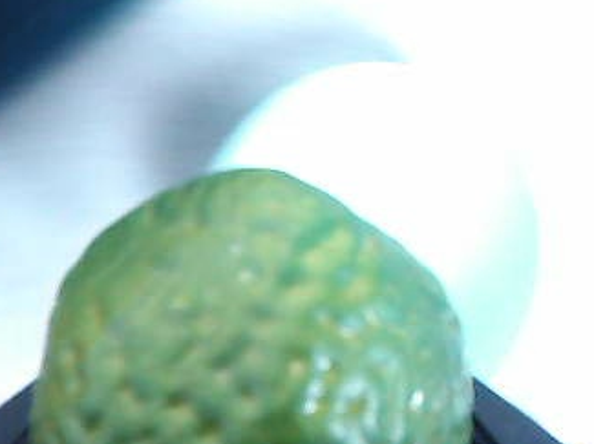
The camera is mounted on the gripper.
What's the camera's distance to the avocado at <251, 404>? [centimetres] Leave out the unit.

7.5

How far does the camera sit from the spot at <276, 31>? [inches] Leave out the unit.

12.3

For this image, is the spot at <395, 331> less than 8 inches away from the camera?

yes

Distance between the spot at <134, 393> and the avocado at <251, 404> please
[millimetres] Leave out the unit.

11

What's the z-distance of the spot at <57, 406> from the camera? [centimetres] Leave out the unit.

8.3

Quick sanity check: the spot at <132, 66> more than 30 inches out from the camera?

no

